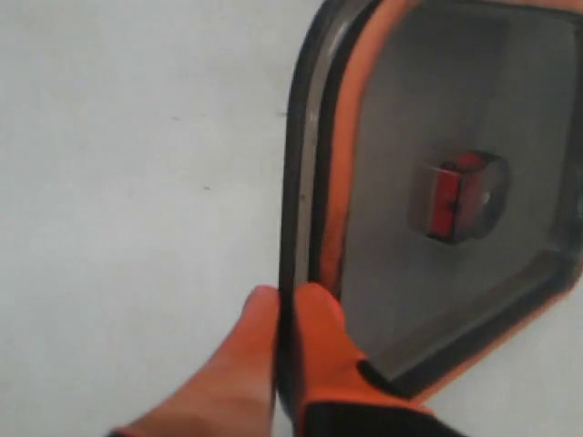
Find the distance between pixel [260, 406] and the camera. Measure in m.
Looks like 0.066 m.
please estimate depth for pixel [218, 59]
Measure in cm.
The depth is 23.4 cm.
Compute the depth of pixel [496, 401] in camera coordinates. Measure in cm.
Its depth is about 28.3 cm.
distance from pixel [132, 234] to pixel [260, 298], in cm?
About 16.4 cm.
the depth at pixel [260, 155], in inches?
9.6 in.
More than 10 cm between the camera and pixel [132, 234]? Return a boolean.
true
